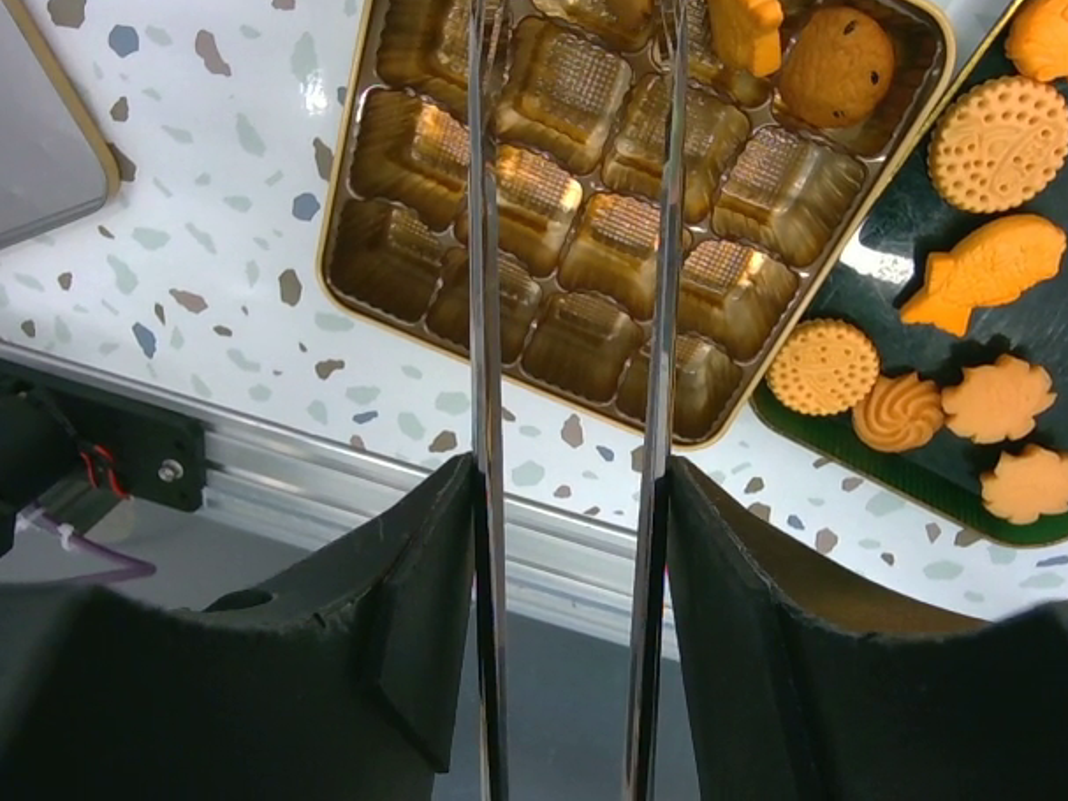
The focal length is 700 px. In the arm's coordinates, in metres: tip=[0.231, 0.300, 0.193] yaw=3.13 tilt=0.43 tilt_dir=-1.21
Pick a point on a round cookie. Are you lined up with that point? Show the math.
Round cookie: pixel (838, 69)
Going straight down, the gripper lands at: (640, 255)
Offset right in the picture ≈ 0.067 m
Offset up in the picture ≈ 0.075 m
Picture right, in the arm's axes = (cos(yaw), sin(yaw)) = (cos(3.13), sin(3.13)) = (-1.000, 0.012)
Picture up, in the arm's axes = (-sin(yaw), cos(yaw)) = (-0.012, -1.000)
Move = offset right * picture right + offset up * picture up = 0.067 * (-1.000, 0.012) + 0.075 * (-0.012, -1.000) = (-0.068, -0.074) m
New position = tip + move = (0.231, 0.300) + (-0.068, -0.074) = (0.163, 0.226) m
Distance to move = sqrt((-0.068)^2 + (-0.074)^2) = 0.100 m
Lined up (within 0.02 m)? 0.100 >= 0.02, so no
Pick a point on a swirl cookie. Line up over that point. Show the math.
Swirl cookie: pixel (898, 418)
Going straight down, the gripper lands at: (640, 255)
Offset right in the picture ≈ 0.121 m
Offset up in the picture ≈ -0.071 m
Picture right, in the arm's axes = (cos(yaw), sin(yaw)) = (cos(3.13), sin(3.13)) = (-1.000, 0.012)
Picture up, in the arm's axes = (-sin(yaw), cos(yaw)) = (-0.012, -1.000)
Move = offset right * picture right + offset up * picture up = 0.121 * (-1.000, 0.012) + (-0.071) * (-0.012, -1.000) = (-0.120, 0.072) m
New position = tip + move = (0.231, 0.300) + (-0.120, 0.072) = (0.111, 0.372) m
Distance to move = sqrt((-0.120)^2 + 0.072^2) = 0.140 m
Lined up to begin with (within 0.02 m)? 0.140 >= 0.02, so no
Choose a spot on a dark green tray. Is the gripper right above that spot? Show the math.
Dark green tray: pixel (1065, 324)
Going straight down, the gripper lands at: (640, 255)
Offset right in the picture ≈ 0.184 m
Offset up in the picture ≈ -0.026 m
Picture right, in the arm's axes = (cos(yaw), sin(yaw)) = (cos(3.13), sin(3.13)) = (-1.000, 0.012)
Picture up, in the arm's axes = (-sin(yaw), cos(yaw)) = (-0.012, -1.000)
Move = offset right * picture right + offset up * picture up = 0.184 * (-1.000, 0.012) + (-0.026) * (-0.012, -1.000) = (-0.184, 0.028) m
New position = tip + move = (0.231, 0.300) + (-0.184, 0.028) = (0.047, 0.328) m
Distance to move = sqrt((-0.184)^2 + 0.028^2) = 0.186 m
Lined up (within 0.02 m)? 0.186 >= 0.02, so no
